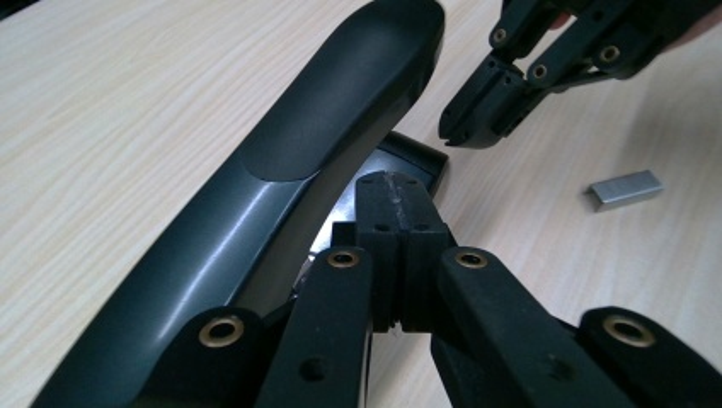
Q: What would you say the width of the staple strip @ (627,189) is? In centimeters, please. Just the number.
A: 1.6
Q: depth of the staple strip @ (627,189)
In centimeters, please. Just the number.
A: 19.2
